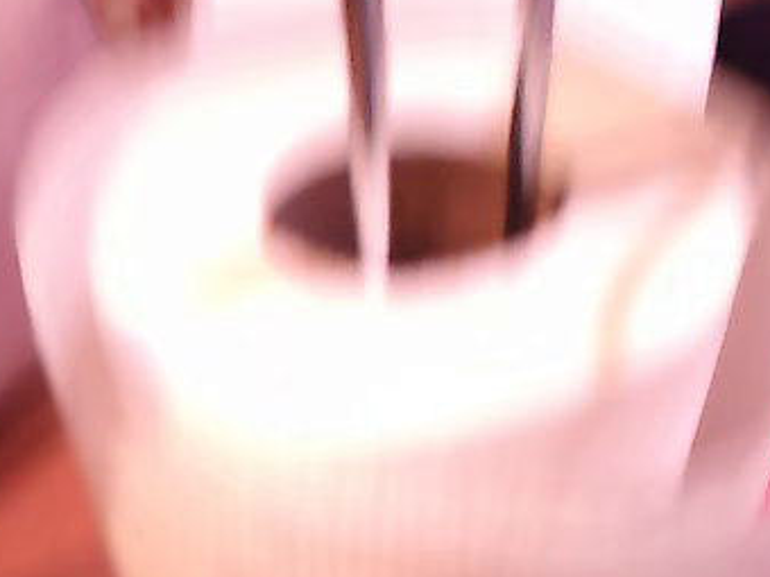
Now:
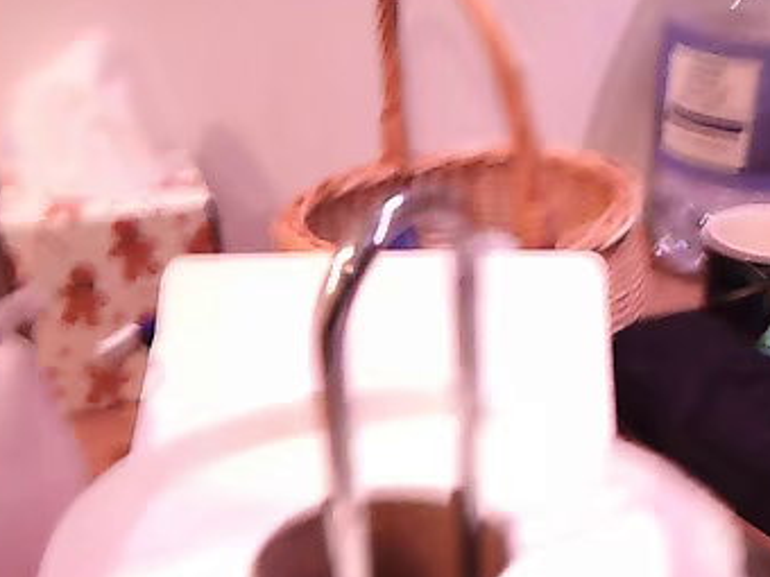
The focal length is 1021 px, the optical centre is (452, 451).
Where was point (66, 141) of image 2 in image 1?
out of view
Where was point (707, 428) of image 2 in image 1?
out of view
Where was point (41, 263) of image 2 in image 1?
out of view
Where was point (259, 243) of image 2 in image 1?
out of view
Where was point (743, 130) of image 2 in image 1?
out of view
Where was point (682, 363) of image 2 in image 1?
out of view
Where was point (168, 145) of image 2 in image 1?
out of view
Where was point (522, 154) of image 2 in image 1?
out of view
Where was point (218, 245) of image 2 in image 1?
out of view
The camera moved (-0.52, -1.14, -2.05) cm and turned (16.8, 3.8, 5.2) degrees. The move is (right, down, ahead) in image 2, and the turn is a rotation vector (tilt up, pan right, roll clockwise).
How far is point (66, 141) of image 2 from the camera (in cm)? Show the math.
Match in image 1: out of view, so can't triangulate
Depth: about 58.1 cm
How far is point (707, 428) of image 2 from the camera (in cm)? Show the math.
Match in image 1: out of view, so can't triangulate
Depth: about 50.3 cm
